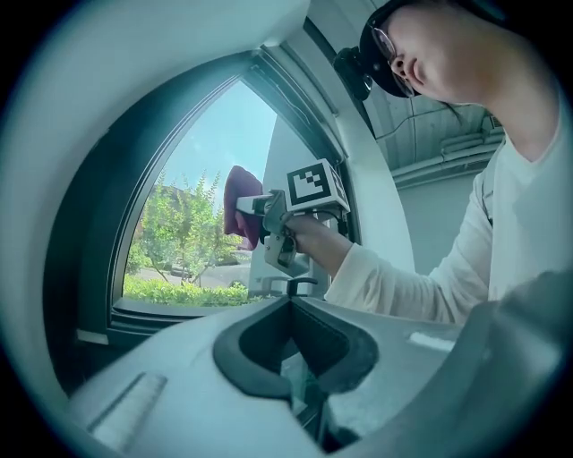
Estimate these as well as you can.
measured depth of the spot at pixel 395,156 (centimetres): 160.4
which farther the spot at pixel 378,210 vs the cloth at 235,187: spot at pixel 378,210
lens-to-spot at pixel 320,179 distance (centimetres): 15.9
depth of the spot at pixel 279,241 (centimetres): 19.2
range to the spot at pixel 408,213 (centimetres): 161.4
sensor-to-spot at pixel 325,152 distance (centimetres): 70.4
